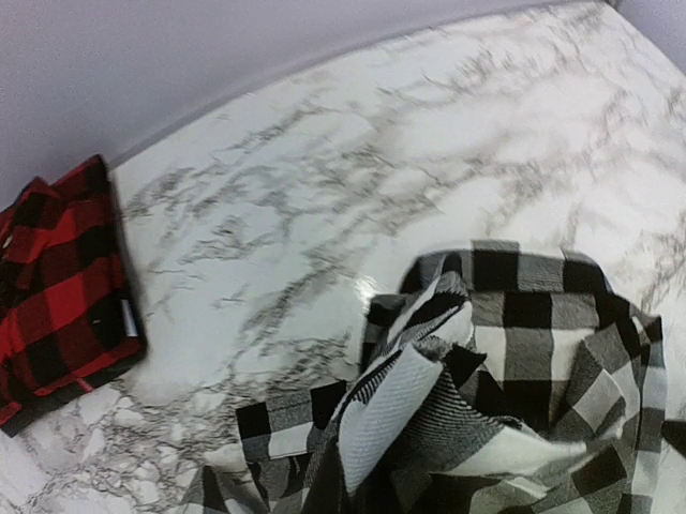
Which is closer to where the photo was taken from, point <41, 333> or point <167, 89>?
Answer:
Point <41, 333>
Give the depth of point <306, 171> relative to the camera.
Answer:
314mm
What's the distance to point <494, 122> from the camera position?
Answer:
313mm
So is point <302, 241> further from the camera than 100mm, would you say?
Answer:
Yes
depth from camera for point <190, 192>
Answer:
322mm
